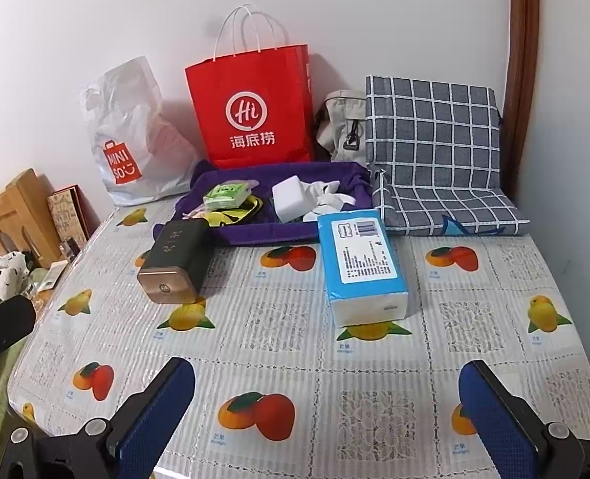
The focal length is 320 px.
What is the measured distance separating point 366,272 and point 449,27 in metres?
0.61

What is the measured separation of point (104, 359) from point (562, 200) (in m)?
0.87

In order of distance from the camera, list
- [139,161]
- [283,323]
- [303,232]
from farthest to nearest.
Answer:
[139,161]
[303,232]
[283,323]

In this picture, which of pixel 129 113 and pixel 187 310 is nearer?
pixel 187 310

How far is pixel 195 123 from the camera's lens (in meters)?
0.73

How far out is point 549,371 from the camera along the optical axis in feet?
0.85

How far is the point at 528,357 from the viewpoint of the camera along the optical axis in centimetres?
28.1

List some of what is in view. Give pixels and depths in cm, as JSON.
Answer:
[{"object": "green wipes packet", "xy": [227, 195], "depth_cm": 53.9}, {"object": "bench", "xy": [423, 281], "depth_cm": 40.1}, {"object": "white sponge-like block", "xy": [290, 200], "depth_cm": 50.9}, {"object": "dark tin box", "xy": [175, 261], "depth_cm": 40.8}, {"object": "checked cushion", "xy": [434, 149], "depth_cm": 53.1}, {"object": "purple cloth tray", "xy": [270, 233], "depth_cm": 48.2}]

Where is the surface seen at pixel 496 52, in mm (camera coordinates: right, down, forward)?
(453, -462, 536)

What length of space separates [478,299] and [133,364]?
47.0 centimetres

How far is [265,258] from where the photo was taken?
479 mm

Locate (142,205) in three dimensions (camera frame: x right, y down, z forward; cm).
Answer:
(-35.7, -8.5, 67.6)

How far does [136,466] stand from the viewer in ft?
0.20

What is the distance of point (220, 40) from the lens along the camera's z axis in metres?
0.60

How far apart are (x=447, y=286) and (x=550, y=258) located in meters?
0.37

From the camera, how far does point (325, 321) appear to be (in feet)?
1.24

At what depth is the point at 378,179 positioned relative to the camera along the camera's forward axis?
0.53m

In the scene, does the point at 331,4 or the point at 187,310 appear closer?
the point at 187,310
